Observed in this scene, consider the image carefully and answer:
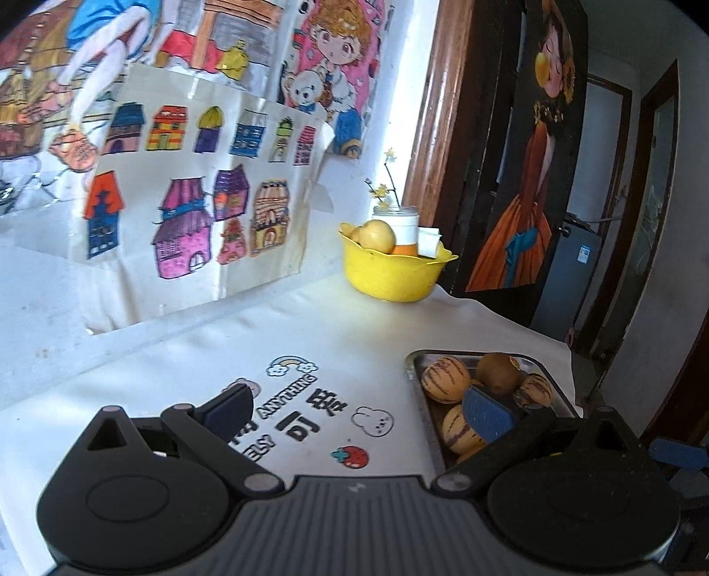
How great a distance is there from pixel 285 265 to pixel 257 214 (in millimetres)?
112

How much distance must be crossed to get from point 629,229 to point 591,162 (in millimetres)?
544

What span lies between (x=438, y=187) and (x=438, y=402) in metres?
0.45

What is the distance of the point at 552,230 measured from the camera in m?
1.22

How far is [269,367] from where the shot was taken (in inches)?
13.72

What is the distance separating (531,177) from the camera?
0.94m

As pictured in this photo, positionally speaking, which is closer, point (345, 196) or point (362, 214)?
point (345, 196)

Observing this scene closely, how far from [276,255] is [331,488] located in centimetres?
44.6

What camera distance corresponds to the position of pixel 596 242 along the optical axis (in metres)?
1.55

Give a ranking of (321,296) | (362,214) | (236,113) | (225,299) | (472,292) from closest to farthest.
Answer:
(236,113) < (225,299) < (321,296) < (362,214) < (472,292)

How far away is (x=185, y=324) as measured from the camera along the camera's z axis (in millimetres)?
365

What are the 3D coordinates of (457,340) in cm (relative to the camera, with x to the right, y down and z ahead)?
(15.5, 5.1, 49.2)

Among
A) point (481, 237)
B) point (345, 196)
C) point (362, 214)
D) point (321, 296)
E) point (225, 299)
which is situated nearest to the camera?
point (225, 299)

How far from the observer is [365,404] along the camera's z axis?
0.33 m

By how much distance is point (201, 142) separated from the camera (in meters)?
0.29

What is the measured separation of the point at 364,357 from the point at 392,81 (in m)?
0.55

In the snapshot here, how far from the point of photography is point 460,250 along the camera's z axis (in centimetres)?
86.9

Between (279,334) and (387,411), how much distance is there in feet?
0.57

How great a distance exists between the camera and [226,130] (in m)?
0.31

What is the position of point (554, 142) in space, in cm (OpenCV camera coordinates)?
(74.3, -62.2, 96.1)

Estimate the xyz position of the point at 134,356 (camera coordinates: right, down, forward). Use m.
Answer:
(-0.245, 0.054, 0.298)

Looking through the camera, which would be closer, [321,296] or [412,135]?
[321,296]

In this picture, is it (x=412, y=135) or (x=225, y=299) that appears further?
(x=412, y=135)
